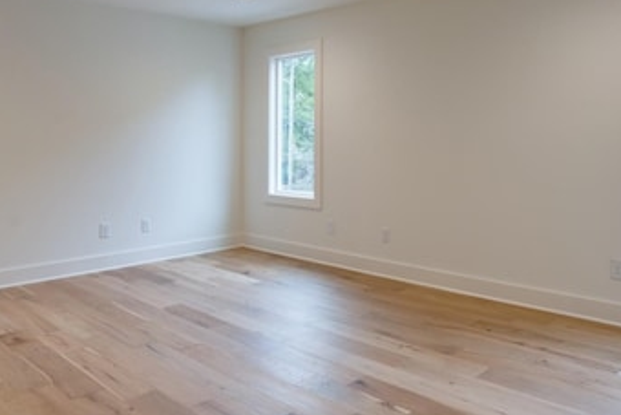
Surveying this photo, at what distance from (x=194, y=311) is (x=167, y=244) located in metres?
2.05

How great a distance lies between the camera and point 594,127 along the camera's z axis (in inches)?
149

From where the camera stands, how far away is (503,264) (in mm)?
4376

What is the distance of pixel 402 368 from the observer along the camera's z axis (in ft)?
10.4

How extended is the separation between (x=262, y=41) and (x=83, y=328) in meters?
3.68

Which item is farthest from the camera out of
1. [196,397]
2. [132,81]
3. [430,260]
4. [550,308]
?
[132,81]

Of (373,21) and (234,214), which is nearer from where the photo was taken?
(373,21)

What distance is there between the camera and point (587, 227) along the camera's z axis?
3.87 meters

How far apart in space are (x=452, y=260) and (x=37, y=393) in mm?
3080

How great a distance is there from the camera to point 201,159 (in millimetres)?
6426

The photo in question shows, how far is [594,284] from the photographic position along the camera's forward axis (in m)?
3.87

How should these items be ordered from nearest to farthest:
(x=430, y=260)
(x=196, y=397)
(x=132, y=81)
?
(x=196, y=397)
(x=430, y=260)
(x=132, y=81)

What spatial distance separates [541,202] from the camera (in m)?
4.10

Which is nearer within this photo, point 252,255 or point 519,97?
point 519,97

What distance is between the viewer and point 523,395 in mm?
2798

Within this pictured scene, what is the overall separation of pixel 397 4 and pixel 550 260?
2568 mm

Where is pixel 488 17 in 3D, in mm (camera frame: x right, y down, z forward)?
(1411, -1501, 4295)

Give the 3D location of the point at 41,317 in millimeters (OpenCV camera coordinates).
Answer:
(-1882, 757, 4304)

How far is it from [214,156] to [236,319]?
2.84 metres

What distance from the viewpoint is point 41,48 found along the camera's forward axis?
522 centimetres

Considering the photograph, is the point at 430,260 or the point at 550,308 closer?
the point at 550,308

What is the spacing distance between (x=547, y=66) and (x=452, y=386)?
2.44 meters

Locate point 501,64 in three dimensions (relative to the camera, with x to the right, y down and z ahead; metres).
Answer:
(1.49, -1.11, 4.26)
